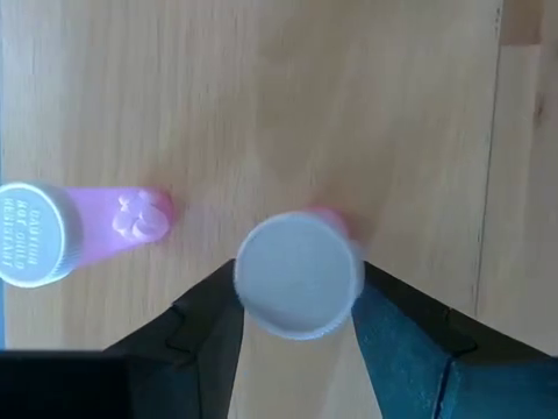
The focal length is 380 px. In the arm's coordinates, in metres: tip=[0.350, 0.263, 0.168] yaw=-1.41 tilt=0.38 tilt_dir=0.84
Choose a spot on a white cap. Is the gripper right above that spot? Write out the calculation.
White cap: at (295, 279)
Spot straight below the gripper: (304, 278)
Offset right in the picture ≈ 0.002 m
Offset up in the picture ≈ 0.005 m
Picture right, in the arm's axes = (cos(yaw), sin(yaw)) = (cos(-1.41), sin(-1.41)) = (0.160, -0.987)
Picture up, in the arm's axes = (-sin(yaw), cos(yaw)) = (0.987, 0.160)
Move = offset right · picture right + offset up · picture up = 0.002 · (0.160, -0.987) + 0.005 · (0.987, 0.160) = (0.005, -0.001) m
New position = tip + move = (0.350, 0.263) + (0.005, -0.001) = (0.355, 0.262) m
Length of the move = √(0.005² + (-0.001)²) = 0.005 m
Lined up (within 0.02 m)? 0.005 < 0.02, so yes
